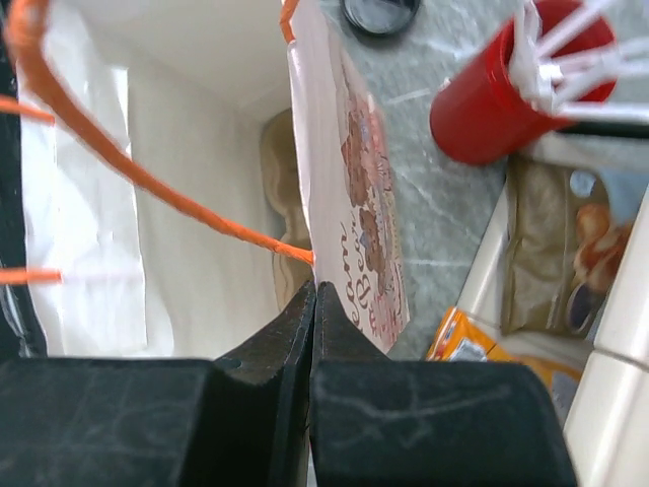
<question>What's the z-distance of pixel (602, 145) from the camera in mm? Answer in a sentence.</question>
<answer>That's 489 millimeters.</answer>
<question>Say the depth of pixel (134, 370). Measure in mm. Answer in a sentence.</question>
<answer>It's about 34 millimeters away.</answer>
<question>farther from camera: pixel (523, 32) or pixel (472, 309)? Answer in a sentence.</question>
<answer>Pixel (472, 309) lies farther out.</answer>
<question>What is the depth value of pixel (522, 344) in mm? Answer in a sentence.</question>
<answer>The camera is 421 millimeters from pixel (522, 344).</answer>
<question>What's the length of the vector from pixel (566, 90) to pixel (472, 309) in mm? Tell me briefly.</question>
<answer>About 241 millimeters apart.</answer>
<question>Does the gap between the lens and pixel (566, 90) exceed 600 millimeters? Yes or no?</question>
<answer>No</answer>
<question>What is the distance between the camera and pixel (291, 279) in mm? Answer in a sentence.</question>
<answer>Pixel (291, 279) sits about 372 millimeters away.</answer>
